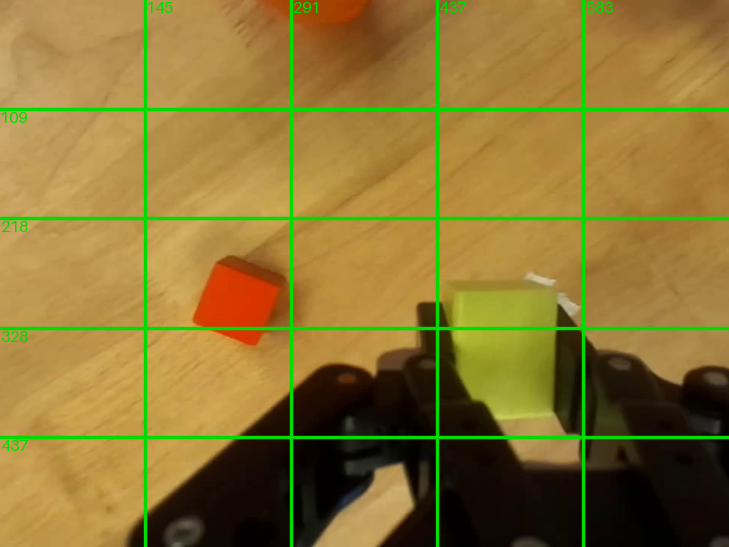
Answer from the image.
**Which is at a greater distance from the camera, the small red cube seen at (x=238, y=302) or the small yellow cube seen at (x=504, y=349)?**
The small red cube.

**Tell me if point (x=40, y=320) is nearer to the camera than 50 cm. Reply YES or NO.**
YES.

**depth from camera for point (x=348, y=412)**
Approximately 11.1 cm.

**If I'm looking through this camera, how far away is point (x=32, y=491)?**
Approximately 31.2 cm.

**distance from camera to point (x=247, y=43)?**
Approximately 27.6 cm.

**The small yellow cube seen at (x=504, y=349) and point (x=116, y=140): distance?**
Approximately 22.7 cm.

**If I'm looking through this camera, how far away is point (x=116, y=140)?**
Approximately 28.3 cm.

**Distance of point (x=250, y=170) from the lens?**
Approximately 28.6 cm.

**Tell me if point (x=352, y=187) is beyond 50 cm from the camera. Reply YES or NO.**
NO.

